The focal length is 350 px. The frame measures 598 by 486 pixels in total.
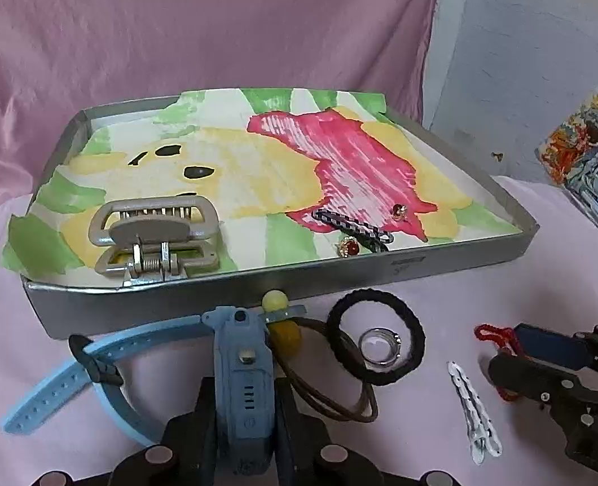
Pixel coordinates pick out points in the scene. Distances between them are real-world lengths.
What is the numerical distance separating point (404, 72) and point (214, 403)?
1.238m

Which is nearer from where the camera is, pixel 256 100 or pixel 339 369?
pixel 339 369

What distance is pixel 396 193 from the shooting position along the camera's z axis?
27.9 centimetres

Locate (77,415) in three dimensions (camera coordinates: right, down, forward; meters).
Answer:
(-0.086, 0.065, 0.103)

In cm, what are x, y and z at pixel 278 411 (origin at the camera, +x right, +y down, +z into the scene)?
(-0.5, 4.5, 8.6)

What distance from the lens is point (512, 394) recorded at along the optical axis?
0.502 feet

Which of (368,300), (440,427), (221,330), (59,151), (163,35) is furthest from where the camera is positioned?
(163,35)

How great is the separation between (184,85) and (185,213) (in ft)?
2.593

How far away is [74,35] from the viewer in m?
0.578

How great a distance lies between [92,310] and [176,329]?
0.119 ft

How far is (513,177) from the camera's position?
3.489 ft

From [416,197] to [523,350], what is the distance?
5.99 inches

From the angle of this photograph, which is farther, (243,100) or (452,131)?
(452,131)

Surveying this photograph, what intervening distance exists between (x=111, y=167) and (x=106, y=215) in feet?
0.369

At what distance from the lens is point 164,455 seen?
63mm

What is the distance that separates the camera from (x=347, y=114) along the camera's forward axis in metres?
0.367

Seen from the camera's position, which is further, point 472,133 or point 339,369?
point 472,133

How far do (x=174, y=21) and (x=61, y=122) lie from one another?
365mm

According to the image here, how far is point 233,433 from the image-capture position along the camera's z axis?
80 millimetres

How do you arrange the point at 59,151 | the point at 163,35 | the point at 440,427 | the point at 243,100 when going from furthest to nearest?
the point at 163,35
the point at 243,100
the point at 59,151
the point at 440,427

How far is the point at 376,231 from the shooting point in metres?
0.215

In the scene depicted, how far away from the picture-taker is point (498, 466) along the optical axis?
121 mm

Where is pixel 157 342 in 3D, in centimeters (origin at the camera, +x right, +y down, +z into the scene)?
(-5.8, 4.0, 12.9)
